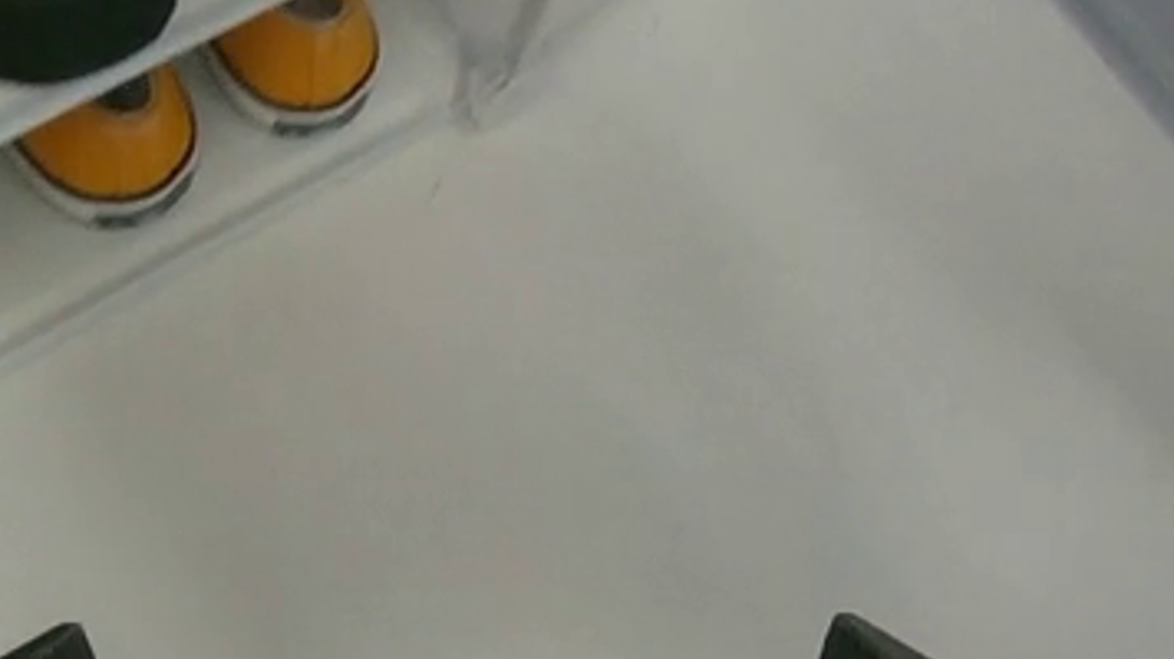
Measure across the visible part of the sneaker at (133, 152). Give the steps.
Real span ≈ 6.0 cm
Edge pixels: (44, 197), (197, 120)
Span in the image = √((197 - 44)² + (197 - 120)²) = 171 px
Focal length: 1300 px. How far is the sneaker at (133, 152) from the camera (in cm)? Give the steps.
Distance = focal length · real span / span in the image = 1300 · 6.0 / 171 = 45.6 cm
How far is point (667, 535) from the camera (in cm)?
50.7
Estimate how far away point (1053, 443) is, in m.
0.558
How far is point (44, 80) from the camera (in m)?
0.338
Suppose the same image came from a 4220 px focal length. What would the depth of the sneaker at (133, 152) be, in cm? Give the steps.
Distance = focal length · real span / span in the image = 4220 · 6.0 / 171 = 148.1 cm
